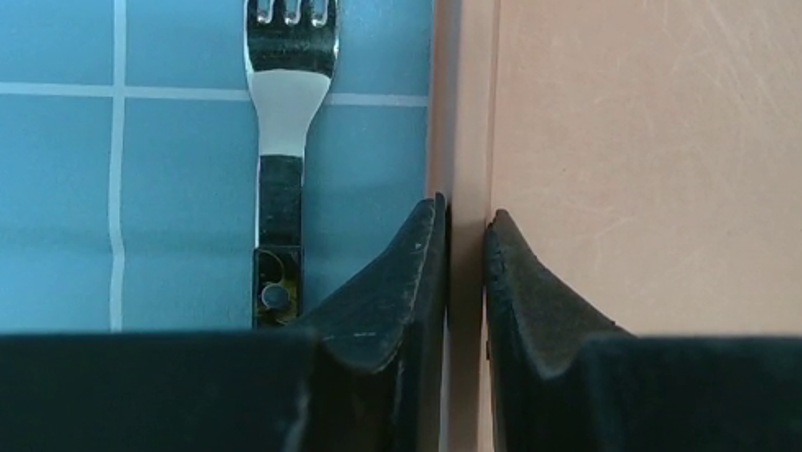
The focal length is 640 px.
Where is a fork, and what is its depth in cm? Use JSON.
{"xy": [292, 38], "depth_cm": 16.6}
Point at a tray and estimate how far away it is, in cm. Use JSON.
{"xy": [724, 7], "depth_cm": 16.5}
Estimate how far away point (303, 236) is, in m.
0.171
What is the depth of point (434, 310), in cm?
8.8
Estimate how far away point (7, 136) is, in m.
0.162
